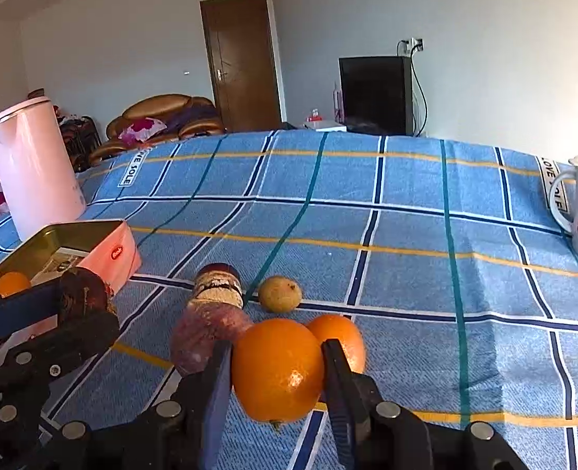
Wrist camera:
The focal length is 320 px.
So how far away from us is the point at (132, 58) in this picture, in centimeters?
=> Roughly 340.5 cm from the viewpoint.
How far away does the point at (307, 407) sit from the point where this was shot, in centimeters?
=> 9.9 cm, roughly.
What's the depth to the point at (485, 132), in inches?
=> Approximately 45.1 in.
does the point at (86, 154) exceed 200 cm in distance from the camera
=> Yes.
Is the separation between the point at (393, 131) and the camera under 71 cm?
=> No.
